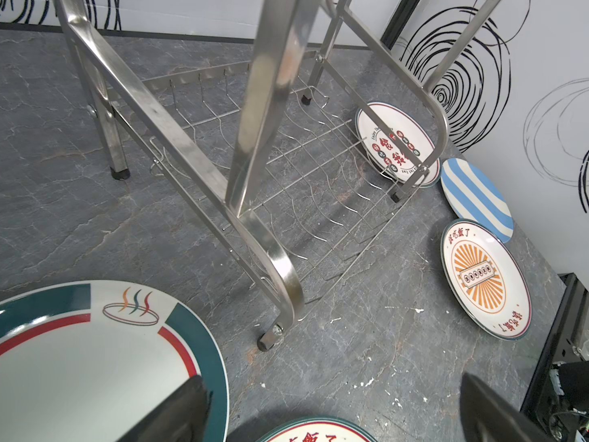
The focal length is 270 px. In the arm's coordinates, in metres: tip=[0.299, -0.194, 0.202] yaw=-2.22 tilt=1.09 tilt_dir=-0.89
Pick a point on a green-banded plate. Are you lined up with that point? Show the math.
Green-banded plate: at (76, 364)
Going straight down, the gripper lands at: (240, 407)
Offset right in the image ≈ -0.128 m
Offset up in the image ≈ 0.026 m
Image right, in the arm's axes = (cos(yaw), sin(yaw)) = (cos(-2.22), sin(-2.22)) = (-0.605, -0.797)
Image up, in the arm's axes = (-sin(yaw), cos(yaw)) = (0.797, -0.605)
Move = offset right · image right + offset up · image up = -0.128 · (-0.605, -0.797) + 0.026 · (0.797, -0.605) = (0.098, 0.086) m
Target = tip + move = (0.299, -0.194) + (0.098, 0.086) = (0.397, -0.108) m
Length of the move = √(0.098² + 0.086²) = 0.130 m
Lined up (within 0.02 m)? 0.130 ≥ 0.02, so no
